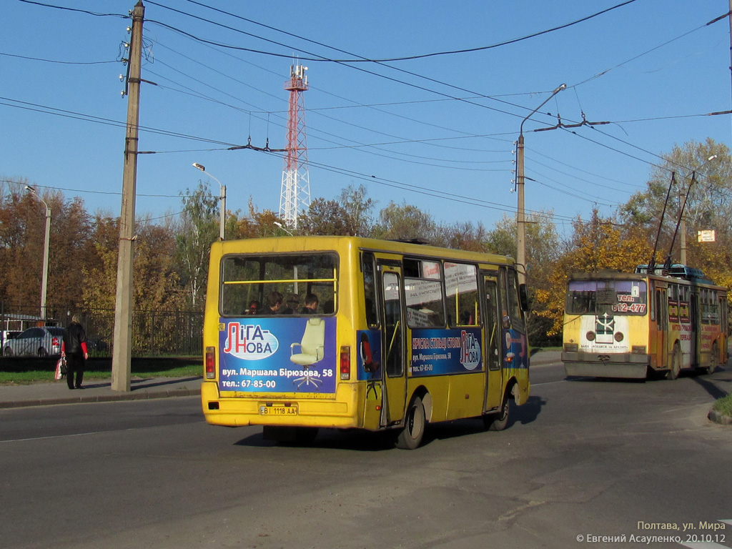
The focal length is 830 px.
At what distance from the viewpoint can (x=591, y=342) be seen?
2388 centimetres

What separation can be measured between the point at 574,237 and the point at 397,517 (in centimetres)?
4374

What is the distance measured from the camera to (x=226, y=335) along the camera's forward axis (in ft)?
33.9

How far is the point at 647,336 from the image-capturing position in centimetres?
2317

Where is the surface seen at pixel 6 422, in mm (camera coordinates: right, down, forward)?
(-6173, 2532, 14195)

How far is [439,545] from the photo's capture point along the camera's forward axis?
622 centimetres

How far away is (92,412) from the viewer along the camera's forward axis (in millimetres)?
16125

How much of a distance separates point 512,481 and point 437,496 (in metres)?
1.28

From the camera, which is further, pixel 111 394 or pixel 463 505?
pixel 111 394

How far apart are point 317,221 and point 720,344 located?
25.4 m

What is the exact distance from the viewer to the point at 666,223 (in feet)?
229

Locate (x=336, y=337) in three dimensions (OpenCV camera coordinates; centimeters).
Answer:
(-35, 74, 973)

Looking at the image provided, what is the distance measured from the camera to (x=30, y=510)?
714cm

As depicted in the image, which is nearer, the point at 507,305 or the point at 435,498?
the point at 435,498

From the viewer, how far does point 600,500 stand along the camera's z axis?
26.3 ft

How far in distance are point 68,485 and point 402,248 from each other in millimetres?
4999

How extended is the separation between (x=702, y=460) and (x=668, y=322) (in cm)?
1504

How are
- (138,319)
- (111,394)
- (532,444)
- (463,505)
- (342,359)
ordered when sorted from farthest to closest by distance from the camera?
(138,319) > (111,394) > (532,444) > (342,359) > (463,505)

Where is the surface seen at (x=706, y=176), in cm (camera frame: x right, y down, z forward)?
(2745, -786, 6669)

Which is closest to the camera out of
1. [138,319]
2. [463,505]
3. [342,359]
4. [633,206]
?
[463,505]

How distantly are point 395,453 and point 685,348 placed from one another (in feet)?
61.3

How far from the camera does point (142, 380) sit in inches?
922

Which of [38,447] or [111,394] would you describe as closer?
[38,447]
